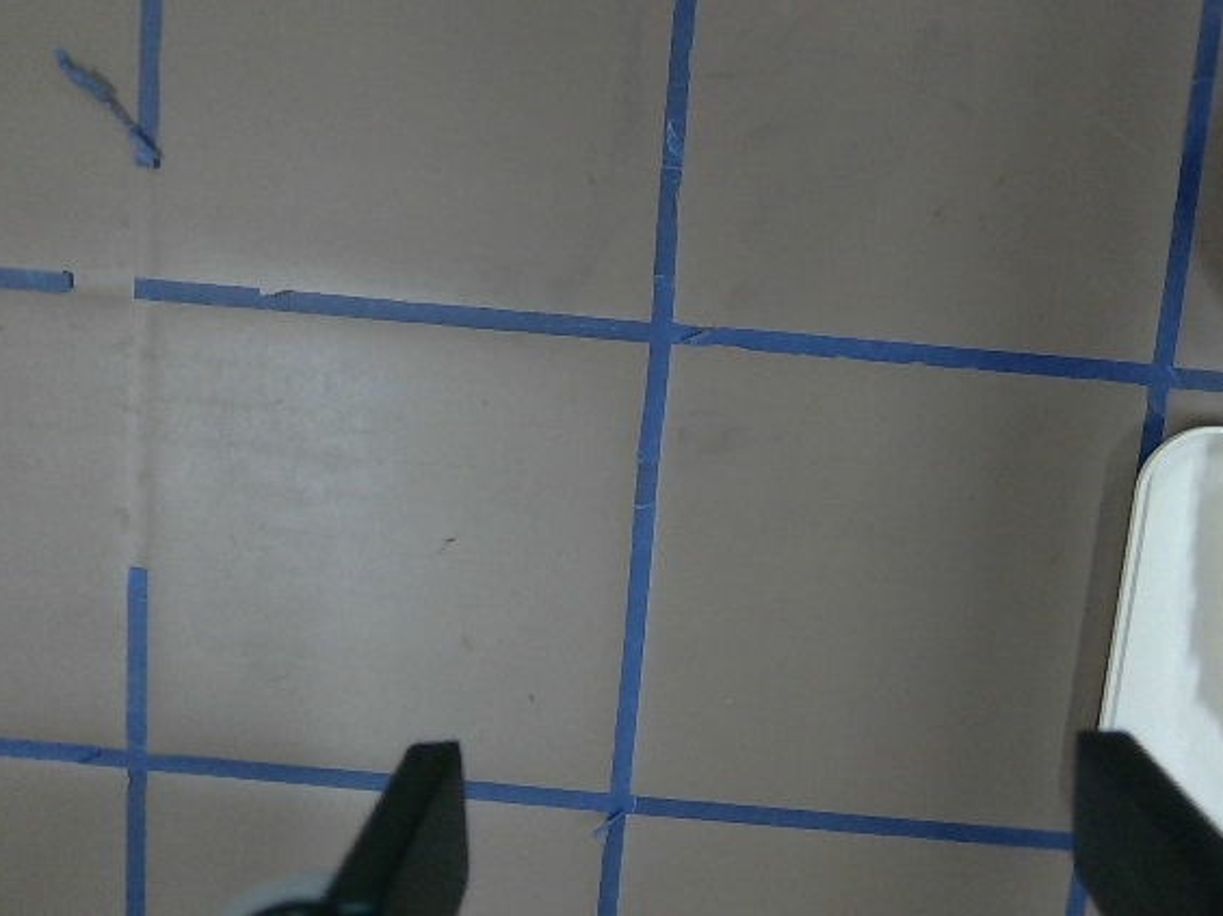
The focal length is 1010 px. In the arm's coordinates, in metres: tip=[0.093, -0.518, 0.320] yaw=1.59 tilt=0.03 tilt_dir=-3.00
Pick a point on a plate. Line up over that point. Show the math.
Plate: pixel (1172, 698)
Going straight down, the gripper lands at: (722, 471)
Offset right in the image ≈ 0.219 m
Offset up in the image ≈ -0.118 m
Image right, in the arm's axes = (cos(yaw), sin(yaw)) = (cos(1.59), sin(1.59)) = (-0.019, 1.000)
Image up, in the arm's axes = (-sin(yaw), cos(yaw)) = (-1.000, -0.019)
Move = offset right · image right + offset up · image up = 0.219 · (-0.019, 1.000) + (-0.118) · (-1.000, -0.019) = (0.114, 0.221) m
Target = tip + move = (0.093, -0.518) + (0.114, 0.221) = (0.207, -0.297) m
Distance to move = √(0.114² + 0.221²) = 0.249 m
Lined up before the move (within 0.02 m)? 0.249 ≥ 0.02, so no
